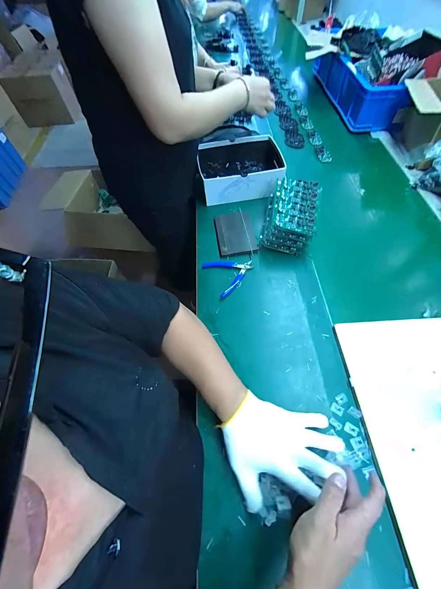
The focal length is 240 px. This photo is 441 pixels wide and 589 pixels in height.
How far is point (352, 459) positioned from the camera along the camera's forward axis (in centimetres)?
40.0

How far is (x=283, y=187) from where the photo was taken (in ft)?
2.092

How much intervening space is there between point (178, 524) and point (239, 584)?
174mm

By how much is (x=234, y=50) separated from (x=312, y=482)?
1.882 meters

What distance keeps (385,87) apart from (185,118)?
864mm

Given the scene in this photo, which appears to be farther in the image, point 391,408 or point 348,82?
point 348,82

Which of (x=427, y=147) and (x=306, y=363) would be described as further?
(x=427, y=147)

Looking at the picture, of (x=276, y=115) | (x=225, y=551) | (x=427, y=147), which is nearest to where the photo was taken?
(x=225, y=551)

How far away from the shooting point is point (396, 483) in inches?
14.83

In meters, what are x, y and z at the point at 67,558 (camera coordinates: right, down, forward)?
(-0.109, 0.188, 0.171)

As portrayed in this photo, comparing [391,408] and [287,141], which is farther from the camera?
[287,141]

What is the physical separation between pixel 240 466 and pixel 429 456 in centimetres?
31.1

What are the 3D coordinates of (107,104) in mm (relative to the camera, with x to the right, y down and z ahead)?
(-253, -425, 538)

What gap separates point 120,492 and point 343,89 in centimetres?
145.9

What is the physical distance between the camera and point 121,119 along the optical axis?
56.5cm

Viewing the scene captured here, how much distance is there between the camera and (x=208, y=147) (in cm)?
76.5

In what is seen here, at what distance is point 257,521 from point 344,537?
0.447 ft

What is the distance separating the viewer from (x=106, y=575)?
7.43 inches

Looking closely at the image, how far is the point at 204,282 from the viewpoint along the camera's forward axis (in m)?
0.597

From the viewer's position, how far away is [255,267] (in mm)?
608

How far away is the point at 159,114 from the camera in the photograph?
0.455 m

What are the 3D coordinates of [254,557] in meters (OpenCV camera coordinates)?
(0.050, 0.383, 0.349)

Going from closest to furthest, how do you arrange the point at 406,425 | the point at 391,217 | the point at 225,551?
the point at 225,551 → the point at 406,425 → the point at 391,217
